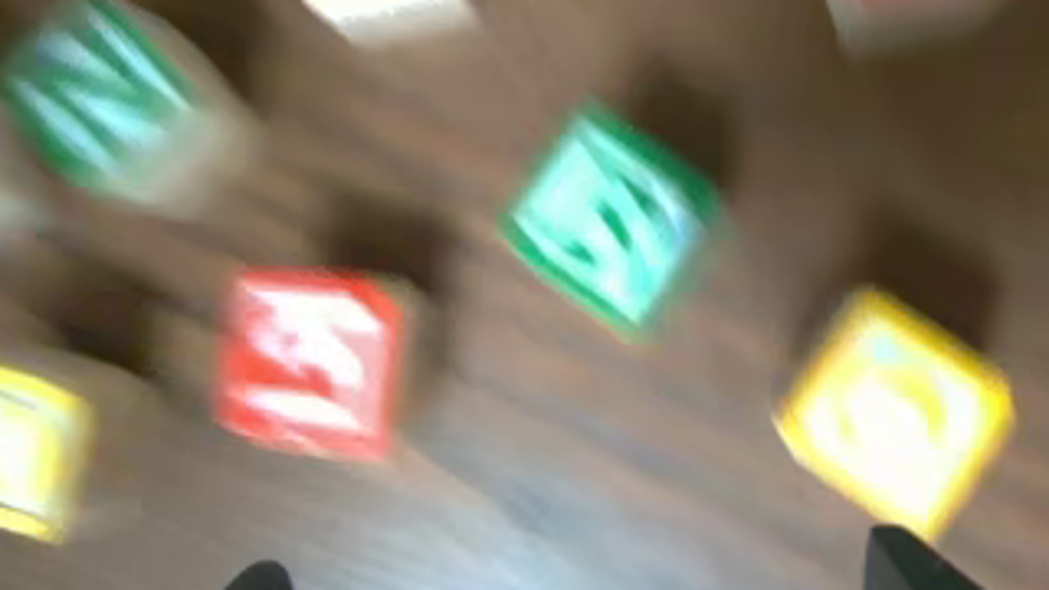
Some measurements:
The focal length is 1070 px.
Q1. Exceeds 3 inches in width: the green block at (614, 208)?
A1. no

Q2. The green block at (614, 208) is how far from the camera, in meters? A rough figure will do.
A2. 0.19 meters.

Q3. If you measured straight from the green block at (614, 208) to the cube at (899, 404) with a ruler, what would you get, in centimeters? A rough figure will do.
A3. It comes to 6 centimeters.

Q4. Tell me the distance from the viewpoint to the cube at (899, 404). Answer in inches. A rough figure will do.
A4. Approximately 7 inches.

